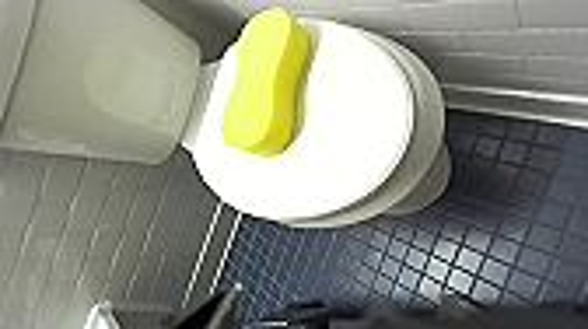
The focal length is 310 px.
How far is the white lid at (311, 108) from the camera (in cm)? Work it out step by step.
True size ≈ 32.7 cm
Endpoints: (275, 218), (340, 26)
Size in pixels = √((340 - 275)² + (218 - 26)²) = 203 px
Distance from the camera = focal length · true size / size in pixels = 310 · 32.7 / 203 = 49.9 cm
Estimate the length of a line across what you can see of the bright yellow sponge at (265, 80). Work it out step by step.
True size ≈ 9.7 cm
Endpoints: (239, 75), (294, 86)
Size in pixels = √((294 - 239)² + (86 - 75)²) = 56 px
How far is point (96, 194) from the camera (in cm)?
85.8
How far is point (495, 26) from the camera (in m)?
0.457
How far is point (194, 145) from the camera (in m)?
0.768
